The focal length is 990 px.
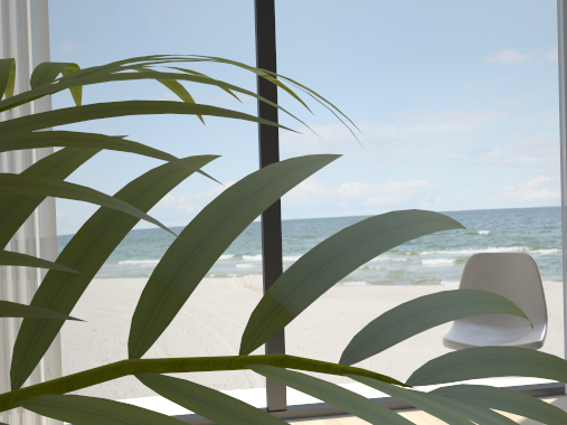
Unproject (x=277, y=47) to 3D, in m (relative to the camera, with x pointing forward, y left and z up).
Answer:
(14.30, 0.08, 2.39)

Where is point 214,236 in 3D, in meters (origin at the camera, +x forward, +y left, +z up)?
(0.40, 0.03, -0.01)

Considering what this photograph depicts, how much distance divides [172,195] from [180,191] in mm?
121

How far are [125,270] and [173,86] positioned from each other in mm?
13681

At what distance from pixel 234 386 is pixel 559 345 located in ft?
15.7

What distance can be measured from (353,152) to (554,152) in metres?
2.92

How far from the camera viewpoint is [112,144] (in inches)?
15.7

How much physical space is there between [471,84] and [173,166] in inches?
562

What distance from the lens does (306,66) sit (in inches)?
565

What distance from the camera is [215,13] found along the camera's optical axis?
46.5ft

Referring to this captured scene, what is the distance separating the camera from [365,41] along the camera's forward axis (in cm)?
1433

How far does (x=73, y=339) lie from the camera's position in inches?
551

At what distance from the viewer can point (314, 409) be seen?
13.5 ft

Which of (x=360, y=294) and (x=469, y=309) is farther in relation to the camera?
(x=360, y=294)

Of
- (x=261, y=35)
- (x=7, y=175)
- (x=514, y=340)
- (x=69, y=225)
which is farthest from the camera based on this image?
(x=69, y=225)

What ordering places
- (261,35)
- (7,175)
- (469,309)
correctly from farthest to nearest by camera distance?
(261,35) → (469,309) → (7,175)

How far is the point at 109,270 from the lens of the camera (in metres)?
14.1

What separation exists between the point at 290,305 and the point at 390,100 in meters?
14.2

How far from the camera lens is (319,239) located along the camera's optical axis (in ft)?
47.5

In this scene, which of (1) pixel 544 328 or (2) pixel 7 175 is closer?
(2) pixel 7 175

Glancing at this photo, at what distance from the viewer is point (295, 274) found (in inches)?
15.4

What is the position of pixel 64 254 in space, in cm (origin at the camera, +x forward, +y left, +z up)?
(37, 8, -2)

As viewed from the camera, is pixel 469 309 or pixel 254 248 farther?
pixel 254 248
